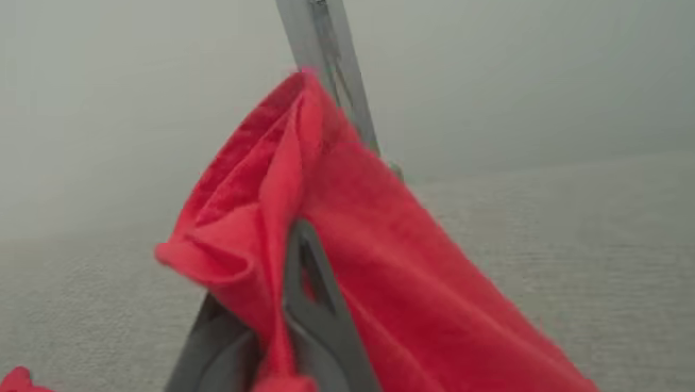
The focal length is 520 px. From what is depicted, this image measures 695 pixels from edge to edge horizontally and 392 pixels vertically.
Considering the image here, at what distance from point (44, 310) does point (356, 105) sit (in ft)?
1.450

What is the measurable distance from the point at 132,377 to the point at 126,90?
1.761 feet

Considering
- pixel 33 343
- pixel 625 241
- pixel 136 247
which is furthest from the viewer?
pixel 136 247

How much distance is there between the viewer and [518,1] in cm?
57.4

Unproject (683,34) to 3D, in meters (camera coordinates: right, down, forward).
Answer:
(0.330, -0.160, 0.564)

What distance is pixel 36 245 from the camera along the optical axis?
1.603 feet

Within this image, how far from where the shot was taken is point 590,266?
28.1 centimetres

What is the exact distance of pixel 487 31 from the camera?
0.598m

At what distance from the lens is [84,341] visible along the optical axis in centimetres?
31.5

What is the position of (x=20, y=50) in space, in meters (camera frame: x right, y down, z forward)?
(-0.478, -0.213, 0.702)

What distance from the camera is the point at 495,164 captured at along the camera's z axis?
0.688 meters

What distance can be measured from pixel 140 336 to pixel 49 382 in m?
0.058

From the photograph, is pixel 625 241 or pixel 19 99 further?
pixel 19 99

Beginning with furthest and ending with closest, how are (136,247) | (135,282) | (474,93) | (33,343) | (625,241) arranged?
1. (474,93)
2. (136,247)
3. (135,282)
4. (33,343)
5. (625,241)

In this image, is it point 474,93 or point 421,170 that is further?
point 421,170

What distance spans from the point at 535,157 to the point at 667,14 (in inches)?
7.73

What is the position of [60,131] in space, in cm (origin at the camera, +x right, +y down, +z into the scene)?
(-45.4, -10.2, 77.1)

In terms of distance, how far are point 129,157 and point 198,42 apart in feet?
0.783

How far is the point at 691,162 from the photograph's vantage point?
0.350m

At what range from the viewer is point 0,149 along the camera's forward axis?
0.816 meters

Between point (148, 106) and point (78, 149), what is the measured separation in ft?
0.557

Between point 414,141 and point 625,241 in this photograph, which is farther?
point 414,141

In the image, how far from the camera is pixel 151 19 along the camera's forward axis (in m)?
0.642
